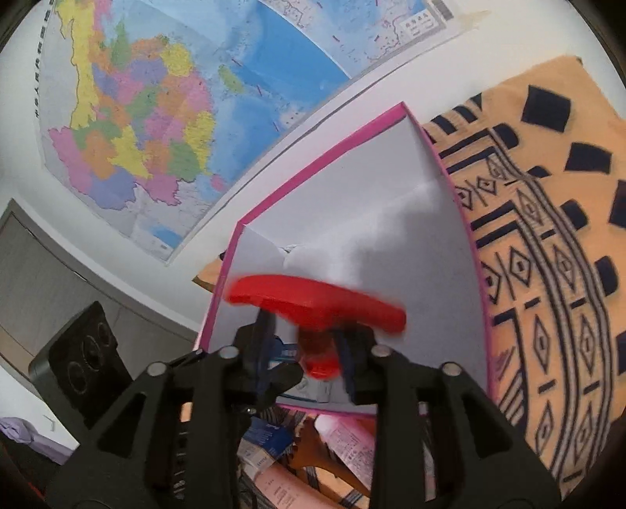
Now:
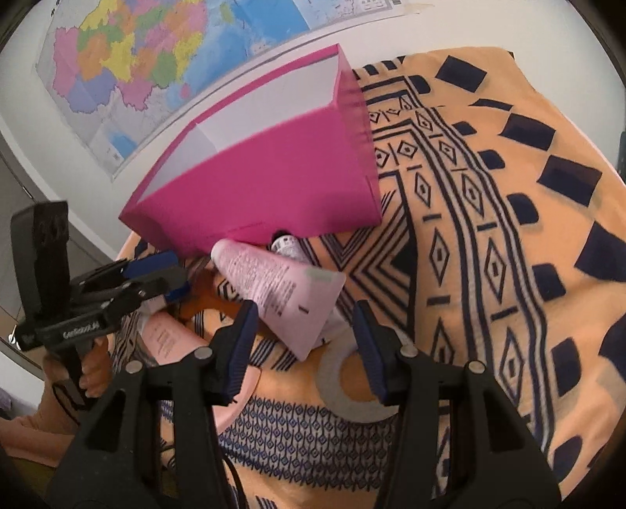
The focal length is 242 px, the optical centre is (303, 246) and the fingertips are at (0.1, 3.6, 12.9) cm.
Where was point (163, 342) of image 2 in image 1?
[281, 497]
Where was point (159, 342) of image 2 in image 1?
[277, 496]
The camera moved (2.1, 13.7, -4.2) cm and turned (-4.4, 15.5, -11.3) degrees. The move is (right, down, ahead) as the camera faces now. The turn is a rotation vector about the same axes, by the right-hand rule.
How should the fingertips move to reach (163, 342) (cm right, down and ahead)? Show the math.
Same point in image 1: (281, 497)
Lens distortion: too large to triangulate
Depth by eye: about 18.0 cm
Right of the camera: about -12.7 cm
Down from the camera: about 8.7 cm
From the fingertips = (right, down, depth) - fingertips = (-12.7, 8.7, 18.0) - (0.1, 3.6, 12.9) = (-12.8, 5.1, 5.1) cm
Between the fingers? no
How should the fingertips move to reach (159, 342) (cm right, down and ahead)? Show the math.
Same point in image 1: (277, 496)
Lens distortion: too large to triangulate
Depth by eye: about 18.1 cm
Right of the camera: about -13.3 cm
Down from the camera: about 8.9 cm
From the fingertips = (right, down, depth) - fingertips = (-13.3, 8.9, 18.1) - (0.1, 3.6, 12.9) = (-13.4, 5.3, 5.2) cm
Between the fingers? no
